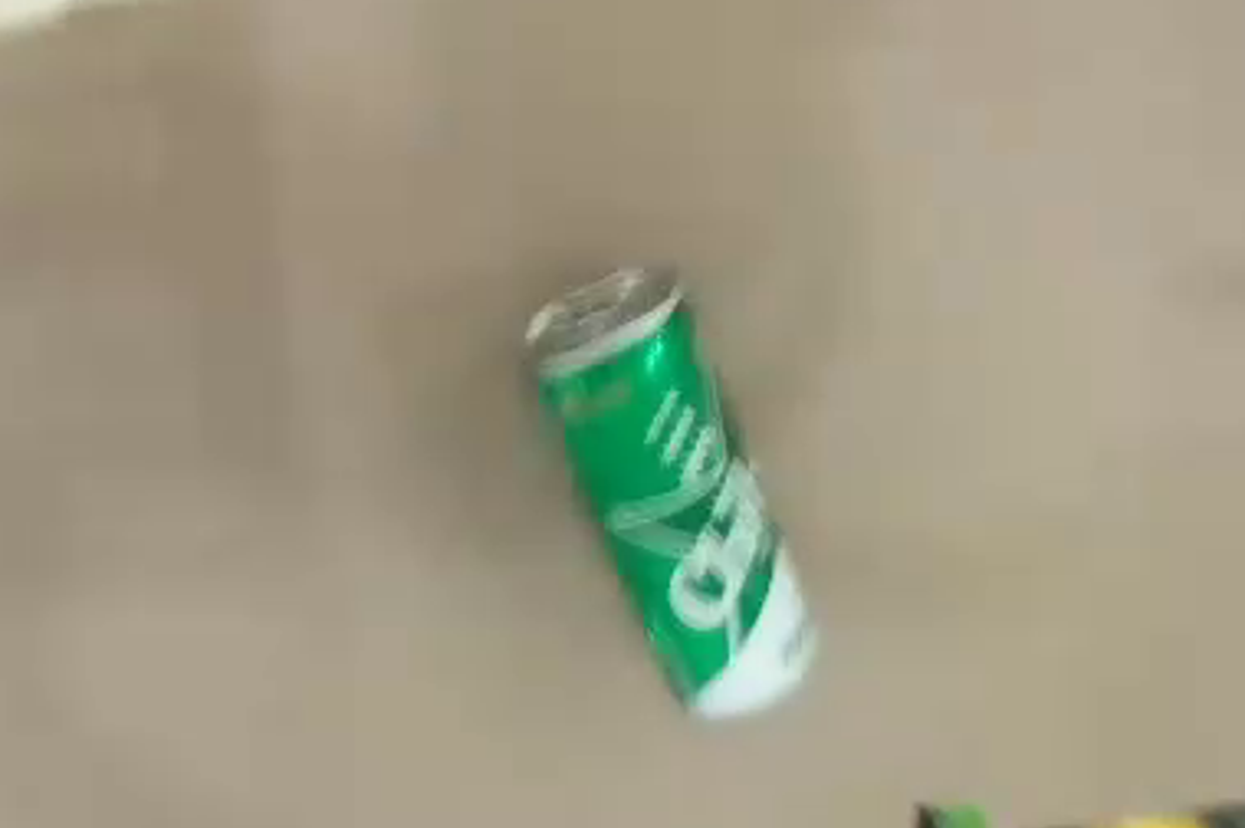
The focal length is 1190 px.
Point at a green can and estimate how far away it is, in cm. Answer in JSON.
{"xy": [632, 392], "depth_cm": 31.5}
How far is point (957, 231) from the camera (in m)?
0.342
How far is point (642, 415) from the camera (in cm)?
31.7
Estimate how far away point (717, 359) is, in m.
0.363
